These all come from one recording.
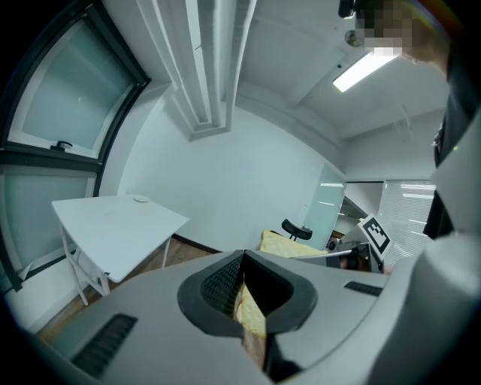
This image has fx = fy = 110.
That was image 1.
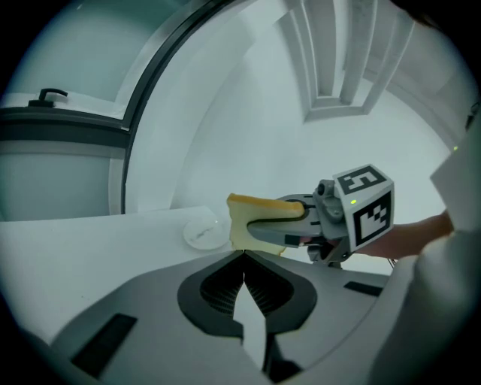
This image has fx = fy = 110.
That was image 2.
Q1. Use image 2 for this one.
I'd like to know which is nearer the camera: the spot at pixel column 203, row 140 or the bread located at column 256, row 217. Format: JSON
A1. {"estimate": "bread located at column 256, row 217"}

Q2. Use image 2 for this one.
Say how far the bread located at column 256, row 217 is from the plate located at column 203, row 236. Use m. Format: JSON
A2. {"estimate_m": 0.24}

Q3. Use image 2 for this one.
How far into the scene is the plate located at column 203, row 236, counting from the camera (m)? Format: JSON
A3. {"estimate_m": 0.33}

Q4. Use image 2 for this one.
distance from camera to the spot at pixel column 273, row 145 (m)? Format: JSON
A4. {"estimate_m": 0.71}

